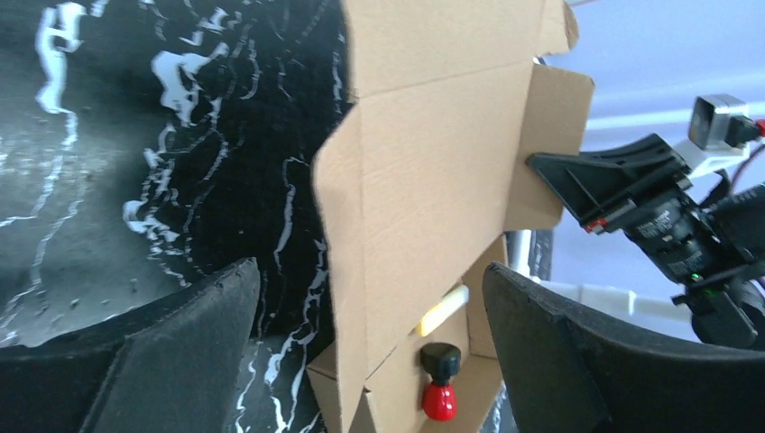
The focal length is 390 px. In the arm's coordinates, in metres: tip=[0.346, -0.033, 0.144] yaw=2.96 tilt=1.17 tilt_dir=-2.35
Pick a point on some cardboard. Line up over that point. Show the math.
Cardboard: pixel (426, 185)
Where the gripper would land: (195, 249)
Gap right in the picture: about 0.104 m
Gap up in the picture: about 0.039 m
Picture right, in the arm's axes = (cos(yaw), sin(yaw)) = (cos(2.96), sin(2.96)) = (-0.984, 0.181)
Picture up, in the arm's axes = (-sin(yaw), cos(yaw)) = (-0.181, -0.984)
Move = gap right * picture right + gap up * picture up = 0.104 * (-0.984, 0.181) + 0.039 * (-0.181, -0.984) = (-0.109, -0.020) m
Target = tip + move = (0.346, -0.033) + (-0.109, -0.020) = (0.237, -0.053) m
Distance to move = sqrt((-0.109)^2 + (-0.020)^2) = 0.111 m
Lined up before the move (within 0.02 m)? 0.111 >= 0.02, so no
